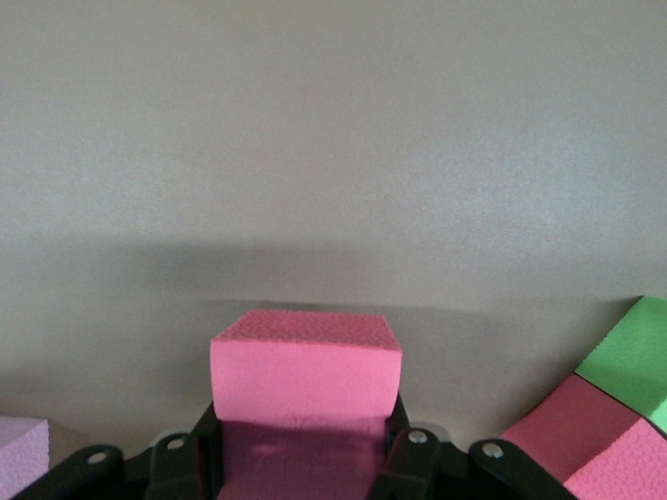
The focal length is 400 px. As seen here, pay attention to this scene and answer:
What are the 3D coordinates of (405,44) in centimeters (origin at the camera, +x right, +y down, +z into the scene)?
(4.0, -11.9, 23.0)

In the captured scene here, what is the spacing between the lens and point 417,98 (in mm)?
232

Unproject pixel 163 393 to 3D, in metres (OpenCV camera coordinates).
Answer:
(-0.108, 0.089, 0.251)

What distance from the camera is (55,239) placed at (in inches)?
9.77

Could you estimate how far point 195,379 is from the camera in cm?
24.9

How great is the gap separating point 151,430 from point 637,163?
33.2 centimetres

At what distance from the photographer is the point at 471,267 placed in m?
0.24

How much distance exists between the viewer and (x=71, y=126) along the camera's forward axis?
24.3 cm

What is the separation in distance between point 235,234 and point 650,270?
24.3 cm

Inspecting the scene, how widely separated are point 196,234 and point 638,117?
10.41 inches

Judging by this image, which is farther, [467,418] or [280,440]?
[467,418]

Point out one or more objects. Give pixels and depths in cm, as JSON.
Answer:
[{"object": "pinkish-red block", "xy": [305, 365], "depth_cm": 12.8}]

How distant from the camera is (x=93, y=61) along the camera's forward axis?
0.24 meters

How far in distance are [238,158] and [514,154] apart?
0.16 metres

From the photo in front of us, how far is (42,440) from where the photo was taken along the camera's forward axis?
0.831 feet

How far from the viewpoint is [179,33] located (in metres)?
0.24

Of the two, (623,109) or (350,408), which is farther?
(623,109)
